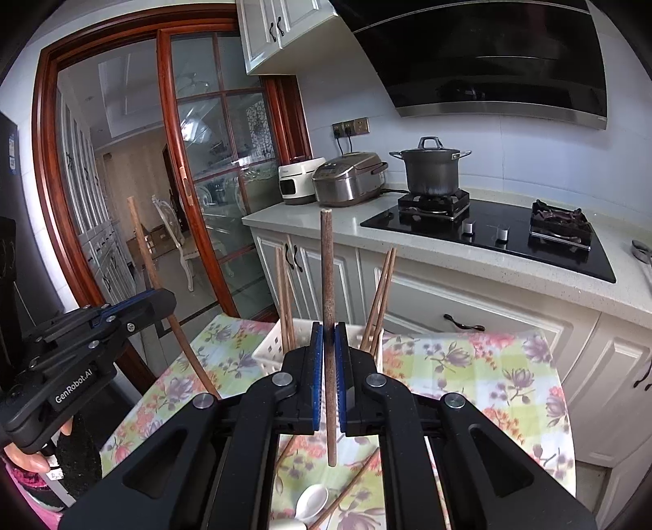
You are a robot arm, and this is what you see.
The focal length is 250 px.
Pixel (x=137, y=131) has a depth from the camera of three thousand one hundred seventy-six millimetres.
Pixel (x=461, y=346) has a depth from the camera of four hundred eleven millimetres.
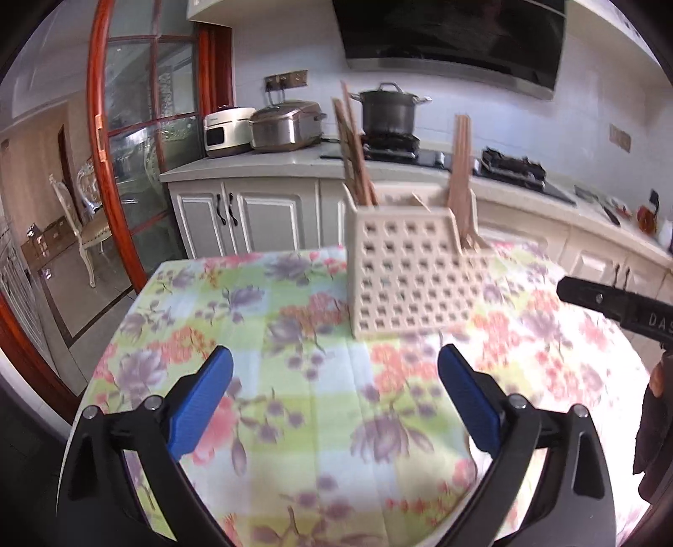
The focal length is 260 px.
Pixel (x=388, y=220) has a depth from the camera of one hundred ninety-six millimetres.
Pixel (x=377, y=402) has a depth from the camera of two hundred thirteen millimetres.
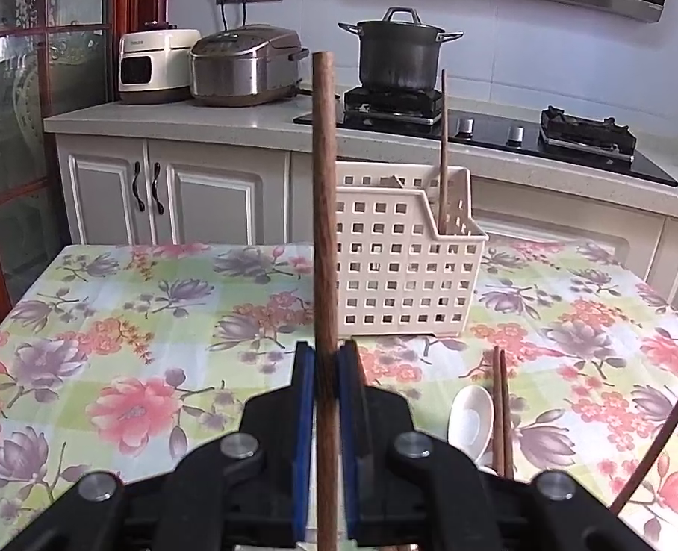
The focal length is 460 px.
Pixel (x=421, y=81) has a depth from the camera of nine hundred sixty-three millimetres.
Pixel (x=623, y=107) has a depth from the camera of one thousand eighty-eight millimetres.
